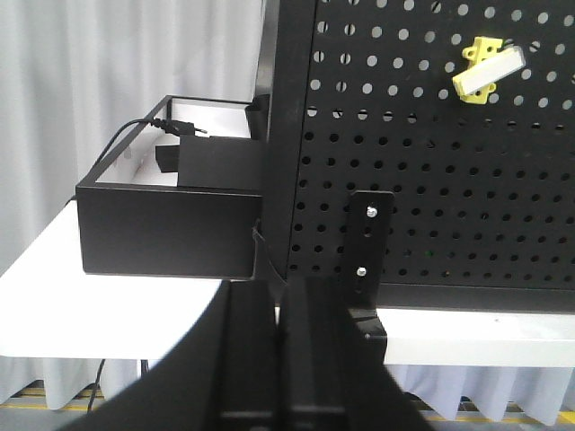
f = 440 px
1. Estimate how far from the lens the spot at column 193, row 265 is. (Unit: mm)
340 mm
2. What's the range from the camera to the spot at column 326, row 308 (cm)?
9.4 cm
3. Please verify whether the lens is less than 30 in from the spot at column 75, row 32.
No
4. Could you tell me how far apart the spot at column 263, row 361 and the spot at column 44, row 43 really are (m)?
1.040 m
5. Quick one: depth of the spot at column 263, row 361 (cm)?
8.0 cm
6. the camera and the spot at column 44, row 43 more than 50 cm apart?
Yes
